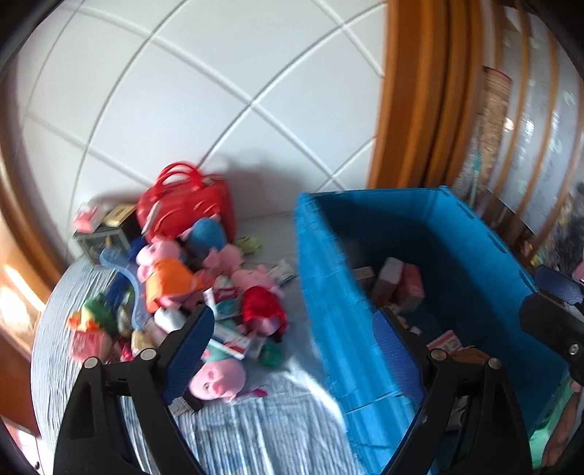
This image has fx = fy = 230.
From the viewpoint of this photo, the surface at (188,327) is nine centimetres away.
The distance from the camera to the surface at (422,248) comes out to fifty-eight centimetres.
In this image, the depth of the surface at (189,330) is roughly nine centimetres.
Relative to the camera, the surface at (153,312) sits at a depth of forty-four centimetres.
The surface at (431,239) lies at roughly fifty-five centimetres from the camera.
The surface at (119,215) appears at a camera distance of fifty-eight centimetres.
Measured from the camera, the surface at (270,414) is thirty-nine centimetres away.
